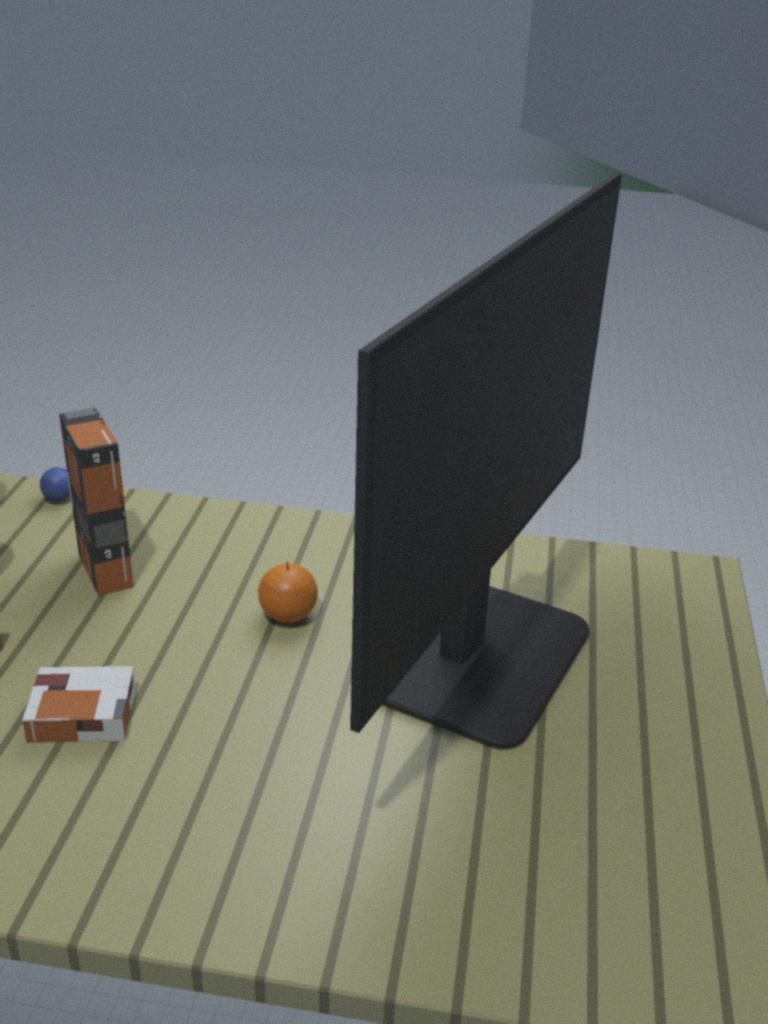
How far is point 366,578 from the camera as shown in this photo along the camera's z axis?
756mm

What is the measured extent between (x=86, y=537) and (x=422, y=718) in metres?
0.41

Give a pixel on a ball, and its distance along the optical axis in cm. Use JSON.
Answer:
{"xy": [55, 484], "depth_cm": 127.9}

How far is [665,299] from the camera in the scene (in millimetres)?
3977

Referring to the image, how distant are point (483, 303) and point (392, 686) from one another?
308 millimetres

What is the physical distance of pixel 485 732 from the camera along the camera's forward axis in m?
0.97

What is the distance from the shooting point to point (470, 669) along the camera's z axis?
1.05 m

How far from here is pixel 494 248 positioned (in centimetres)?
441.7

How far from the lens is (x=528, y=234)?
2.863 ft

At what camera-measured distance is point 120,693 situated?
3.210ft

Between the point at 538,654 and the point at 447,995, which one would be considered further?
the point at 538,654

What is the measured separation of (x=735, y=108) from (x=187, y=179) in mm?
2520

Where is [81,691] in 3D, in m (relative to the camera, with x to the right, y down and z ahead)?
(-0.274, 0.162, 0.979)

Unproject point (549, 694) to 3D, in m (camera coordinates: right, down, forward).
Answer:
(0.157, 0.173, 1.024)

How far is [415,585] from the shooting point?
0.85 meters

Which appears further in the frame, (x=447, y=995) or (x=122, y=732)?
(x=122, y=732)

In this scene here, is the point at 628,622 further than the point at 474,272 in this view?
Yes

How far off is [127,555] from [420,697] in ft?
1.16

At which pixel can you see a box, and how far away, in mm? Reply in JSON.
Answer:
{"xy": [80, 704], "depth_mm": 964}
